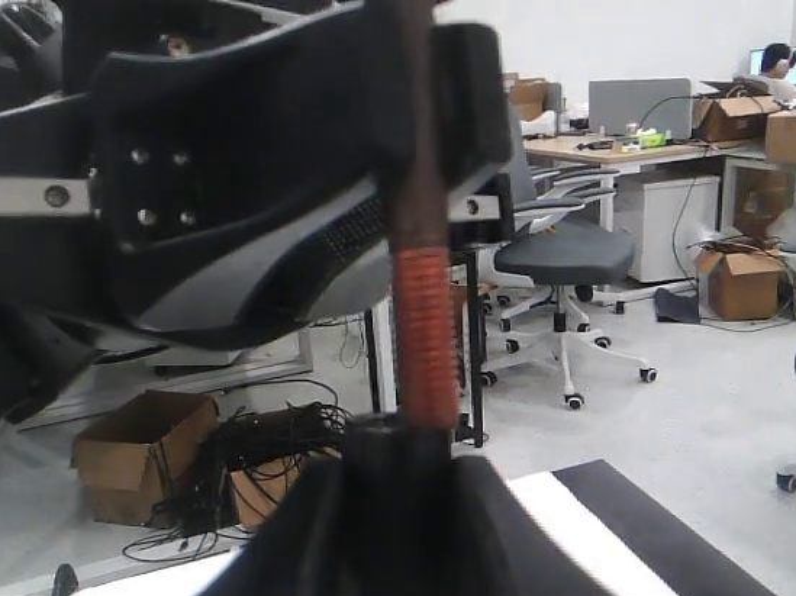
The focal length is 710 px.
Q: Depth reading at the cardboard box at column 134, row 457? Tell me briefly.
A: Depth: 199 centimeters.
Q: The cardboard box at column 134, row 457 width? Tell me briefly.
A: About 33 centimeters, judging by the image.
